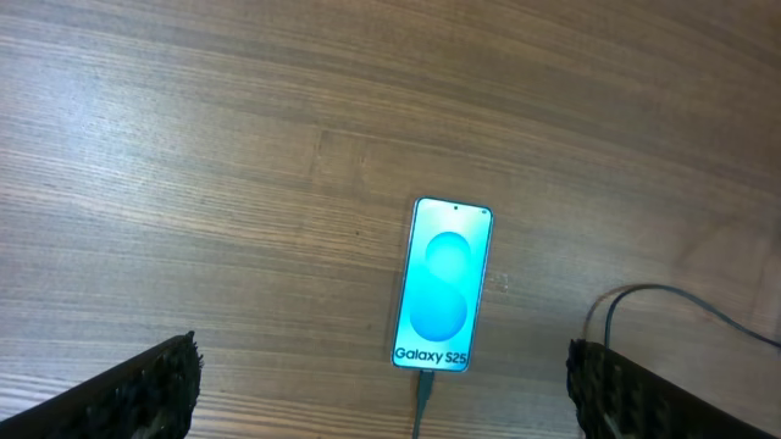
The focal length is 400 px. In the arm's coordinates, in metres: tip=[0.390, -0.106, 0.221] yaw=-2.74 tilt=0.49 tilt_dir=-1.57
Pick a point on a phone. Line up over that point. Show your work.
Phone: pixel (452, 224)
Going straight down, the gripper lands at: (332, 258)
Gap right in the picture ≈ 0.100 m
Gap up in the picture ≈ 0.028 m
Picture right, in the arm's axes = (cos(yaw), sin(yaw)) = (cos(-2.74), sin(-2.74)) = (-0.920, -0.391)
Picture up, in the arm's axes = (-sin(yaw), cos(yaw)) = (0.391, -0.920)
Move = gap right × picture right + gap up × picture up = 0.100 × (-0.920, -0.391) + 0.028 × (0.391, -0.920) = (-0.081, -0.065) m
New position = tip + move = (0.390, -0.106) + (-0.081, -0.065) = (0.309, -0.171) m
Distance to move = √((-0.081)² + (-0.065)²) = 0.104 m
Lined up to begin with (within 0.02 m)? 0.104 ≥ 0.02, so no
